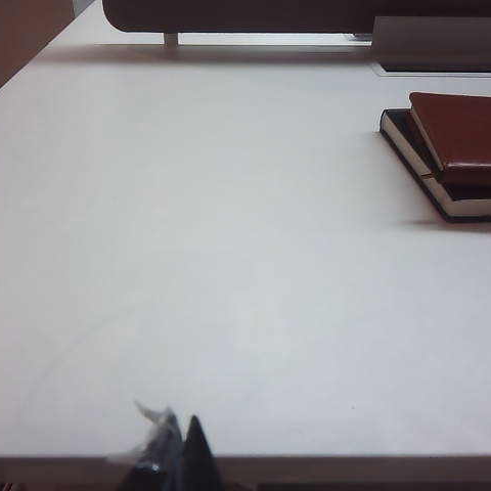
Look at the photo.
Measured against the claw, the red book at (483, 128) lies right.
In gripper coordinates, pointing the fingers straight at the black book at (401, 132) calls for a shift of 0.17 m to the right and 0.04 m down.
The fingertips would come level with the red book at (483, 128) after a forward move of 0.34 m.
